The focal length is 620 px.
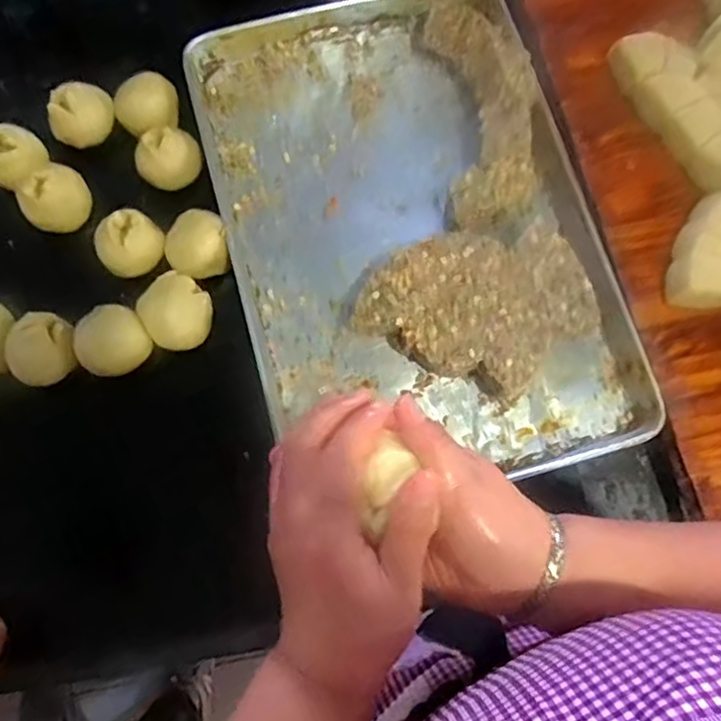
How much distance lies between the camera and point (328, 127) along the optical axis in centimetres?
78.2

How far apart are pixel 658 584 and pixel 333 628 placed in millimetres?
164

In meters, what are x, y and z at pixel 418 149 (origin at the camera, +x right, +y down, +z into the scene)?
(0.073, -0.265, 0.785)

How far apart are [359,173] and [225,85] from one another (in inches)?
8.03

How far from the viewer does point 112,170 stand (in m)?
0.796

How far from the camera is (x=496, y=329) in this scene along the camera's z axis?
2.169 ft

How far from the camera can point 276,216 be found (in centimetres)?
74.6

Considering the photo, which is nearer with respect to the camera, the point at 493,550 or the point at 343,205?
the point at 493,550

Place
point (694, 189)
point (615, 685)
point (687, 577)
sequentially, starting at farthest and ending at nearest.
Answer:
point (694, 189)
point (687, 577)
point (615, 685)

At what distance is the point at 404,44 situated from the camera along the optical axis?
0.811m

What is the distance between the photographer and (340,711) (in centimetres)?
29.3

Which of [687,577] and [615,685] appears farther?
[687,577]

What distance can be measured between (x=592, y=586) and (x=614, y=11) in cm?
79.0

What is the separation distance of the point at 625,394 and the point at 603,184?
257 millimetres

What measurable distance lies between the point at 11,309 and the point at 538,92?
67.2 centimetres

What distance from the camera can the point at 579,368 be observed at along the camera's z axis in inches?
27.69

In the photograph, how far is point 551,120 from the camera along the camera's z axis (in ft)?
2.421

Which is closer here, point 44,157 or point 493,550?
point 493,550

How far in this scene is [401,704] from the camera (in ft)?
1.238

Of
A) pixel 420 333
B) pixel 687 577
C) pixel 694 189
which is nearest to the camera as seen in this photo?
pixel 687 577

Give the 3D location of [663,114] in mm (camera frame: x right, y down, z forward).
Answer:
(354, -288, 731)

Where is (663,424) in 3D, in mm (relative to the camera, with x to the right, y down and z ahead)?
(319, 68, 654)

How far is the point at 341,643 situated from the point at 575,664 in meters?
0.110
